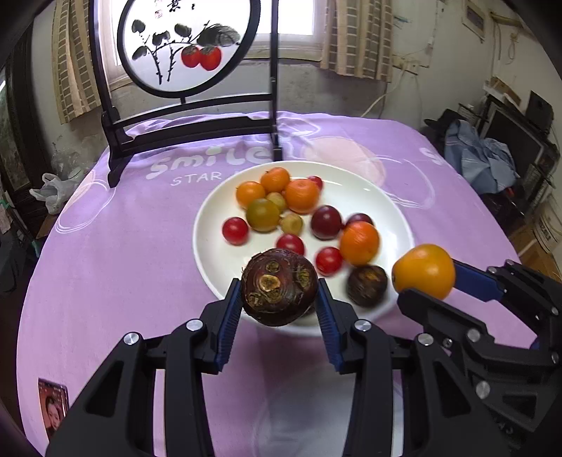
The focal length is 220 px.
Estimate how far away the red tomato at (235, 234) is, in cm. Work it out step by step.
Physical size ≈ 3.1 cm
Edge pixels: (235, 217), (235, 245)
Apparent size = 245 - 217 = 28 px
Distance = focal length * physical size / apparent size = 220 * 3.1 / 28 = 24.4 cm
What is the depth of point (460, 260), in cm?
23.3
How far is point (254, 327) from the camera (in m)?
0.192
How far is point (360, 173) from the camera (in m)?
0.347
